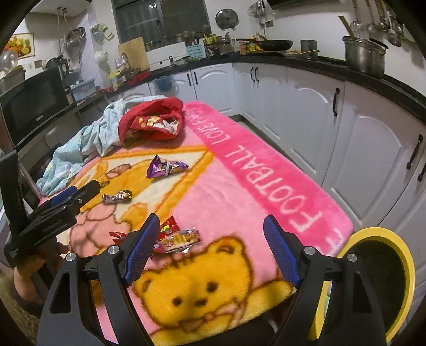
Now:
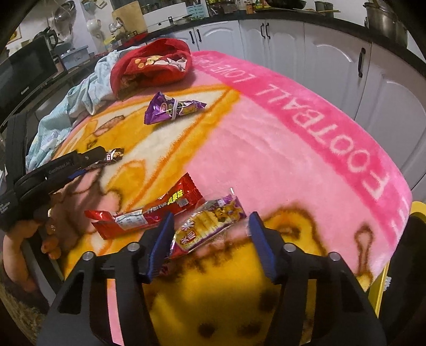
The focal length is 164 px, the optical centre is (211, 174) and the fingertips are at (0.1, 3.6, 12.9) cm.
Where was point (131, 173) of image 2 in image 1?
[138, 211]
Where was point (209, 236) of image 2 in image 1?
[180, 247]
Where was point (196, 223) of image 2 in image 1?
[174, 238]
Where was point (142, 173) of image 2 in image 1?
[145, 212]
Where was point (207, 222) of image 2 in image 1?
[180, 240]
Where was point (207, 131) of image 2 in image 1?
[187, 187]
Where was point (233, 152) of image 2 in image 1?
[200, 201]
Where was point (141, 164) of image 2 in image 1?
[144, 206]
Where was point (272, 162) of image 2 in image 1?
[223, 208]
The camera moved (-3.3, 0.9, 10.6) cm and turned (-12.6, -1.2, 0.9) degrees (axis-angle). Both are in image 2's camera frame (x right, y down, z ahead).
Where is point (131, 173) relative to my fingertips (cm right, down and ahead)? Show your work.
Same point in image 1: (138, 211)
Lens distortion: too large to triangulate
Depth ≈ 17.5 cm
Right of the camera ≈ -9.3 cm
Down from the camera ≈ -0.1 cm
Offset = (right, down, depth) - fingertips = (-9.3, -0.1, 17.5) - (0.1, 3.6, 12.9) = (-9.4, -3.7, 4.6) cm
Between the fingers? no
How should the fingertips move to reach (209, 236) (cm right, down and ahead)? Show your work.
Same point in image 1: (180, 247)
Lens distortion: too large to triangulate
Depth ≈ 11.3 cm
Right of the camera ≈ -0.2 cm
Down from the camera ≈ 4.5 cm
Offset = (right, down, depth) - fingertips = (-0.2, 4.5, 11.3) - (0.1, 3.6, 12.9) = (-0.3, 0.9, -1.6) cm
Between the fingers? yes
